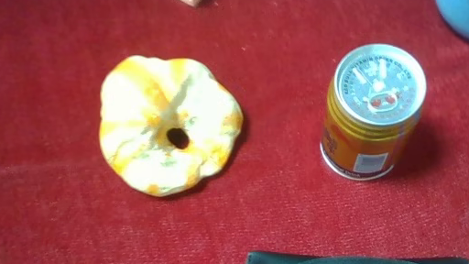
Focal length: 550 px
Question: Give an estimate of the overall length of the can. (Unit: centimeters) Digits only.
Answer: 10.1

Question: width of the can, in centimeters? Digits only.
Answer: 5.9

